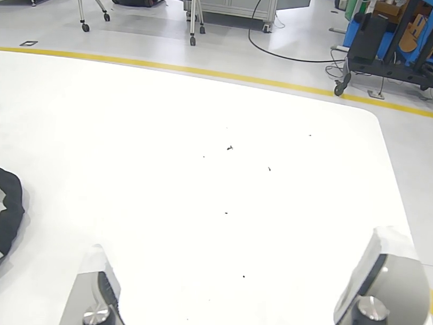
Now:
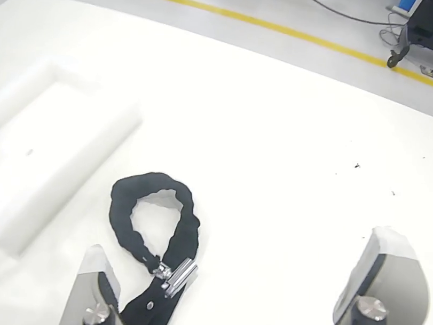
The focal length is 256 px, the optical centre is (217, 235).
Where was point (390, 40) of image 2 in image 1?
[335, 74]
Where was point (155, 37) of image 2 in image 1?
[46, 67]
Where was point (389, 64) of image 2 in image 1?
[336, 93]
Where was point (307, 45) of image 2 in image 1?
[257, 86]
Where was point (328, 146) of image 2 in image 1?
[200, 134]
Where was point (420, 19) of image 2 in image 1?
[358, 49]
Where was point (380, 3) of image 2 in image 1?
[326, 45]
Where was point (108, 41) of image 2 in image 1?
[1, 75]
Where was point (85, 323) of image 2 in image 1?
on the gripper
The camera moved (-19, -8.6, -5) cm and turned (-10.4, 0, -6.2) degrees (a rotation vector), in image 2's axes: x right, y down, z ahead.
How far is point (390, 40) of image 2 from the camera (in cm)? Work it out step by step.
In image 1: (335, 74)
Lens distortion: too large to triangulate
Estimated depth ~ 198.9 cm
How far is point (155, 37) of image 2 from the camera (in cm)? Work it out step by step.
In image 1: (46, 67)
Lens distortion: too large to triangulate
Estimated depth ~ 46.7 cm
